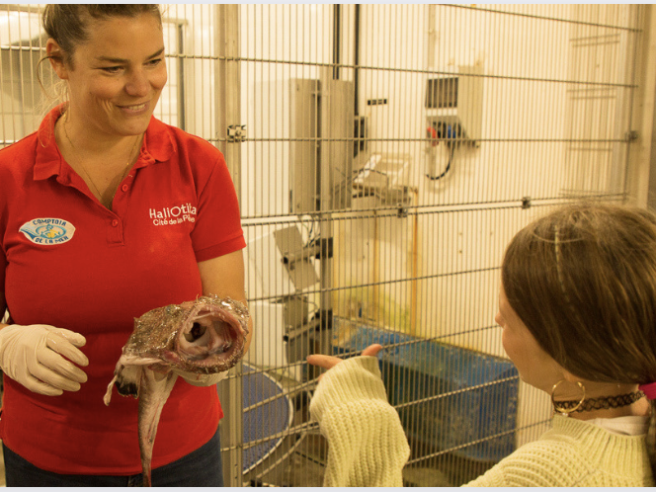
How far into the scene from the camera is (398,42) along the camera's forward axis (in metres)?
2.45

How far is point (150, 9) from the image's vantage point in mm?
1260

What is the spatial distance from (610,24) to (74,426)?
2.85 meters

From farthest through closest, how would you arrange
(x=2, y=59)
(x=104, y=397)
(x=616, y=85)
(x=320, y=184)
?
(x=616, y=85) → (x=320, y=184) → (x=2, y=59) → (x=104, y=397)

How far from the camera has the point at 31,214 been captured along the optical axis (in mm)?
1257

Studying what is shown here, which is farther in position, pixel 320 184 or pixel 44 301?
pixel 320 184

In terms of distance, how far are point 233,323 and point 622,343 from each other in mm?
606

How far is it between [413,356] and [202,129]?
1.22 meters

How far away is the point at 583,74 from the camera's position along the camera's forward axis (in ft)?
9.81

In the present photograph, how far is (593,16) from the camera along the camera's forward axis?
2.99 meters

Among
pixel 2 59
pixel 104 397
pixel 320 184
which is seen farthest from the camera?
pixel 320 184

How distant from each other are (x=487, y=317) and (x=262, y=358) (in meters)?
1.05

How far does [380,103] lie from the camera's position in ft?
8.00

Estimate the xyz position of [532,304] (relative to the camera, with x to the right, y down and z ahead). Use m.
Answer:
(0.30, 0.09, 0.98)

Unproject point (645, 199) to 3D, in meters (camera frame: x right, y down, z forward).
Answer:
(1.57, -0.23, 3.22)

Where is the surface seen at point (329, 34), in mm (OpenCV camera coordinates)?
(6, -728, 2291)

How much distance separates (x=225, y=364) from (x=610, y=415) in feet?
2.02

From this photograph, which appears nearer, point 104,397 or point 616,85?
point 104,397

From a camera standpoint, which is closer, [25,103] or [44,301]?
[44,301]

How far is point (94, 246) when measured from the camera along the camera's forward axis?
49.2 inches

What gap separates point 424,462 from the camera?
9.15 feet

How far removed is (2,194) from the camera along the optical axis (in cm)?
126

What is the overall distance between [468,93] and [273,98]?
0.83 meters
